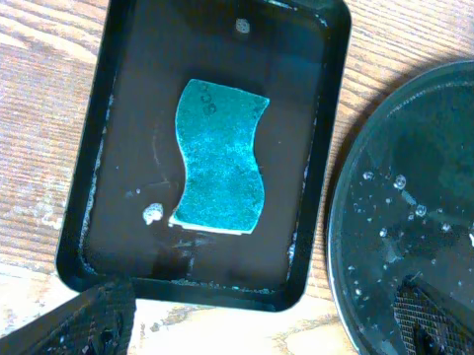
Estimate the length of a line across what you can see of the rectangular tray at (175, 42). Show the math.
Physical span ≈ 19.4 cm
Opposite edges: (85, 124), (325, 165)
Span in pixels = √((325 - 85)² + (165 - 124)²) = 243 px
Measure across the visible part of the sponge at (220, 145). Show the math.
Physical span ≈ 12.7 cm
Opposite edges: (216, 231), (224, 86)
Span in pixels = √((224 - 216)² + (231 - 86)²) = 145 px
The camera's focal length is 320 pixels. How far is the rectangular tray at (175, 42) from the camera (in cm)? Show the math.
Depth = focal length × physical span / span in pixels = 320 × 19.4 / 243 = 25.5 cm
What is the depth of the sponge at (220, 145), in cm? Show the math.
Depth = focal length × physical span / span in pixels = 320 × 12.7 / 145 = 28.0 cm
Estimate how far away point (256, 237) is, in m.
0.290
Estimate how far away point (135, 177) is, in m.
0.265
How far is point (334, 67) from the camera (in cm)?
29.5
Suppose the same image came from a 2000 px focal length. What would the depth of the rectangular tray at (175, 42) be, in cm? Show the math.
Depth = focal length × physical span / span in pixels = 2000 × 19.4 / 243 = 159.7 cm
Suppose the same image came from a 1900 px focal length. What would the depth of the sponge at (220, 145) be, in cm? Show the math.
Depth = focal length × physical span / span in pixels = 1900 × 12.7 / 145 = 166.4 cm
